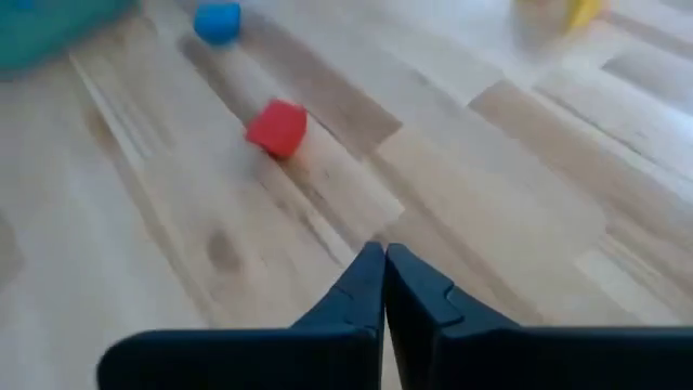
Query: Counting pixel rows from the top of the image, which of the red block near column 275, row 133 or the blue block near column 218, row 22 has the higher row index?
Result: The red block.
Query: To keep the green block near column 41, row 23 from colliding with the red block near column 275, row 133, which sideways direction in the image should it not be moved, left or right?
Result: Right.
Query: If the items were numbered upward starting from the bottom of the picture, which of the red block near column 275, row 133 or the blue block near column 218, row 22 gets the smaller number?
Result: The red block.
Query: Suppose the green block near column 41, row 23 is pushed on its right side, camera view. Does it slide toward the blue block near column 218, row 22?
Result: No.
